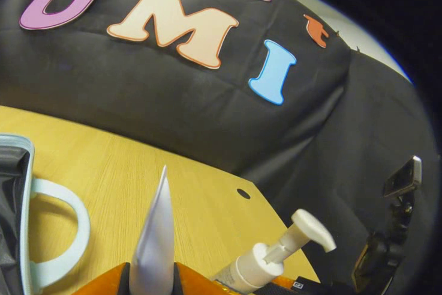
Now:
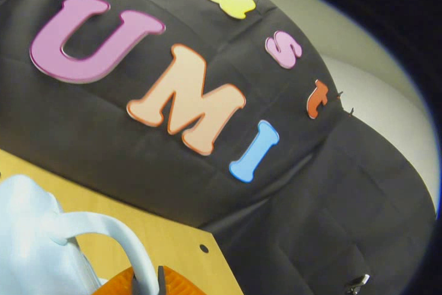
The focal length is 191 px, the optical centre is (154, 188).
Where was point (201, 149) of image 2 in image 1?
[205, 62]
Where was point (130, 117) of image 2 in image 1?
[113, 38]
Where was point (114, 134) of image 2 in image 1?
[102, 59]
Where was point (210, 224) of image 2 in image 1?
[249, 169]
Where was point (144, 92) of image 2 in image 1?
[122, 18]
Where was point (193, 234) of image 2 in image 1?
[228, 178]
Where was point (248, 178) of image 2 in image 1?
[278, 99]
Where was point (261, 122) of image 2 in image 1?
[267, 41]
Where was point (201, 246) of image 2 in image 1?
[240, 191]
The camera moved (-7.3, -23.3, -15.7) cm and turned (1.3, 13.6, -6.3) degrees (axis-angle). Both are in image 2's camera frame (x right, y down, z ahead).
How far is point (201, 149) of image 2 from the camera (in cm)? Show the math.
Same point in image 1: (205, 62)
Lens distortion: too large to triangulate
Depth by eye ≈ 61.3 cm
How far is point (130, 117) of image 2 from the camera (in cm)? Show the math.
Same point in image 1: (113, 38)
Lens distortion: too large to triangulate
Depth by eye ≈ 49.8 cm
